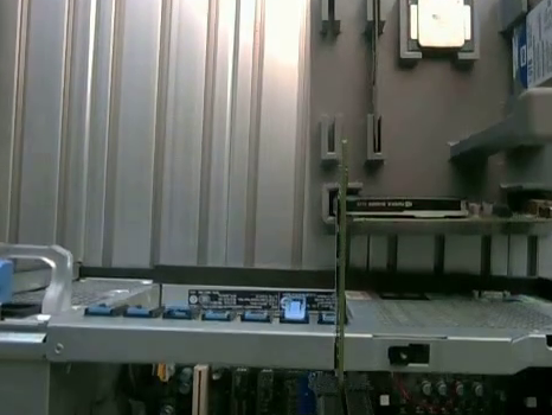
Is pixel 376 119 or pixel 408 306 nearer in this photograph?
pixel 408 306

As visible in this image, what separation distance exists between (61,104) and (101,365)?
9.00 inches

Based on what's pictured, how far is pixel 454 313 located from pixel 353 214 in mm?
90

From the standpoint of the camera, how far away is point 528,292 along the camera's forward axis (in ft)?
1.177

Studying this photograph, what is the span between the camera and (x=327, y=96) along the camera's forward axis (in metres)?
0.386

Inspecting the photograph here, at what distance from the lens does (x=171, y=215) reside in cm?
39.6

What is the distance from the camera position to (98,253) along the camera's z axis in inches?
15.69

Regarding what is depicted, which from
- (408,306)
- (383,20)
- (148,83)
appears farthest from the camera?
(148,83)

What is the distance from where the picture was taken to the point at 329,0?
37.1 centimetres

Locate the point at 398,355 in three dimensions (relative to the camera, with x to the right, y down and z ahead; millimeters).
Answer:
(59, 71, 217)

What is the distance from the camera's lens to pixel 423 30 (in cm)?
36.9

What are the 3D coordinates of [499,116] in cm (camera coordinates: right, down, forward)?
(18.6, -7.6, 37.5)

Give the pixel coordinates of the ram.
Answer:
(342, 268)

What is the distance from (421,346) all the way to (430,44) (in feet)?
0.839

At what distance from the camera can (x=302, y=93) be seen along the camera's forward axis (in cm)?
39.4

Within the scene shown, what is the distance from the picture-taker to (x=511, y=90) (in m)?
0.375

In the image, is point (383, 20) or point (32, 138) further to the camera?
point (32, 138)

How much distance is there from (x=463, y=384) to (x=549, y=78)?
0.240m
